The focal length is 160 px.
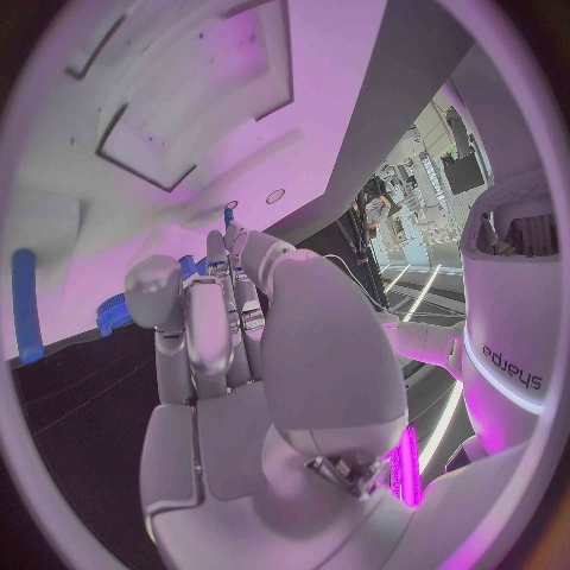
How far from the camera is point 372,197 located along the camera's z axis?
2166 mm

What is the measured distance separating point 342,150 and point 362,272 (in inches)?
24.73

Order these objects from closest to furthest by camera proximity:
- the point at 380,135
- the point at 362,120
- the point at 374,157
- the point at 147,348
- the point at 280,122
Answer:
the point at 280,122, the point at 362,120, the point at 380,135, the point at 374,157, the point at 147,348

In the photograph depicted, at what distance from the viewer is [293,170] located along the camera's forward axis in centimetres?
13.5

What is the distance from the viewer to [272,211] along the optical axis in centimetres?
20.2

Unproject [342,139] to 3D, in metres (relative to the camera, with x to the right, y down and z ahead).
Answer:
(0.060, -0.111, 0.122)

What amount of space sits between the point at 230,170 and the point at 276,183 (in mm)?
58

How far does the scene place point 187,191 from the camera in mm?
84

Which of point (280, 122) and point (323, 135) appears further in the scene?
point (323, 135)

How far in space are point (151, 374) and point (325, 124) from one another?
97.2 cm

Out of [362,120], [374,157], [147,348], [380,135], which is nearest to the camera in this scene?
[362,120]

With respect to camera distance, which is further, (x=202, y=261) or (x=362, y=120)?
(x=202, y=261)

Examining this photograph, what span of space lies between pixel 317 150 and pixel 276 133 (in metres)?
0.057

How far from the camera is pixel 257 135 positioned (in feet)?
0.252

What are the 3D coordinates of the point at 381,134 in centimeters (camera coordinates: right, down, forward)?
(12.6, -14.8, 14.0)

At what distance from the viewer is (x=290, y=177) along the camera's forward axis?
0.144 m

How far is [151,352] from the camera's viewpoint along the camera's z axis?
643 mm

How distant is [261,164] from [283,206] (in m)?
0.102

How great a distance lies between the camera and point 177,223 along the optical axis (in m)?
0.106

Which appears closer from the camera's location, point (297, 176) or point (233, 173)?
point (233, 173)

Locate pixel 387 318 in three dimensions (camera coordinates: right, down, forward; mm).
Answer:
(327, 83, 415)

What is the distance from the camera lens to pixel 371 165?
229mm

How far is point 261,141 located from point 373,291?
719 millimetres
